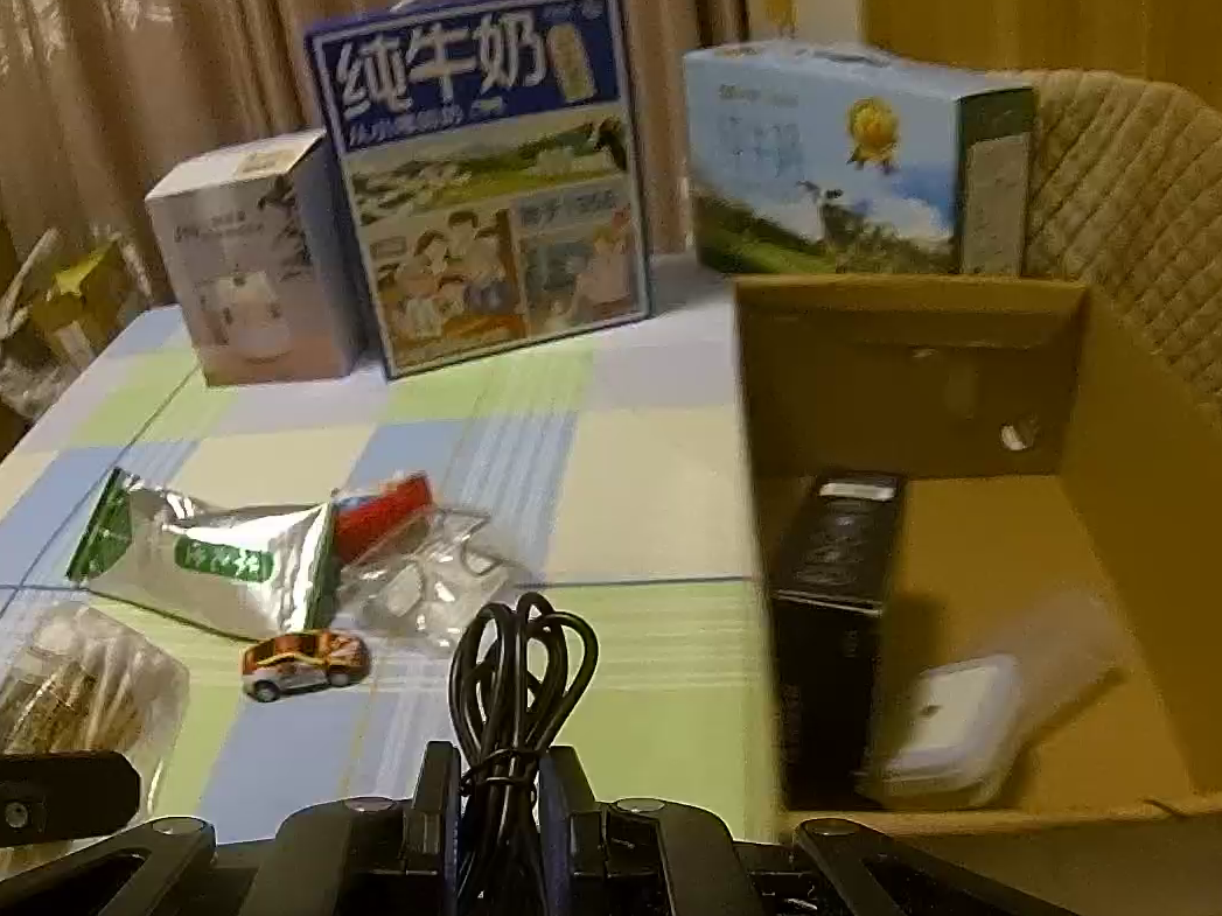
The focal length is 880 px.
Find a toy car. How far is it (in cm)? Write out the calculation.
Position in the image: (314, 658)
Opposite edges: (242, 675), (367, 649)
Apparent size = √((367 − 242)² + (675 − 649)²) = 128 px
Real size ≈ 6.5 cm
Depth = focal length × real size / apparent size = 880 × 6.5 / 128 = 44.7 cm
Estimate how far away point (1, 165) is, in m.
1.597
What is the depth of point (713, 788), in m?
0.348
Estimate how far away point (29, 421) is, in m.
1.252
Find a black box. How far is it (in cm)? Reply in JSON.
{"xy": [833, 564], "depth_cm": 29.0}
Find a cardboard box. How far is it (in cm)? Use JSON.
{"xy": [826, 158], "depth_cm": 57.1}
